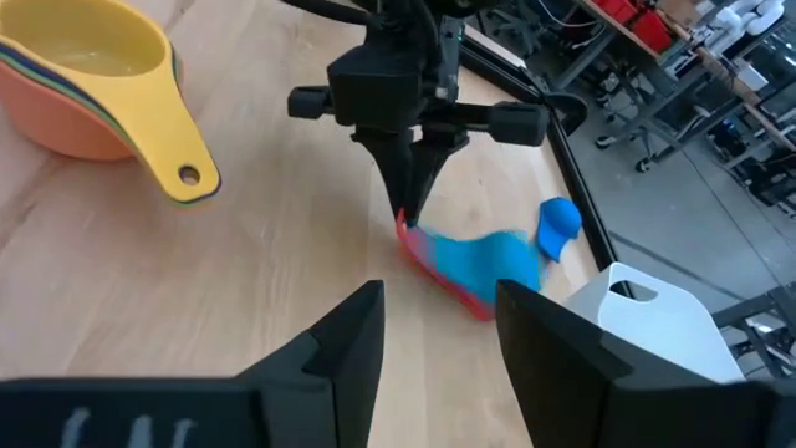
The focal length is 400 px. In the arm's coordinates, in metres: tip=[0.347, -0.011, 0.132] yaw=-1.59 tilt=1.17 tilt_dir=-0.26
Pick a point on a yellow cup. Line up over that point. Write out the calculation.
Yellow cup: at (90, 44)
Spot straight below the gripper: (279, 431)
Offset right in the image ≈ -0.160 m
Offset up in the image ≈ 0.167 m
Image right, in the arm's axes = (cos(yaw), sin(yaw)) = (cos(-1.59), sin(-1.59)) = (-0.019, -1.000)
Image up, in the arm's axes = (-sin(yaw), cos(yaw)) = (1.000, -0.019)
Move = offset right × image right + offset up × image up = -0.160 × (-0.019, -1.000) + 0.167 × (1.000, -0.019) = (0.170, 0.157) m
New position = tip + move = (0.347, -0.011) + (0.170, 0.157) = (0.517, 0.146) m
Distance to move = √(0.170² + 0.157²) = 0.231 m
Already lined up (within 0.02 m)? 0.231 ≥ 0.02, so no
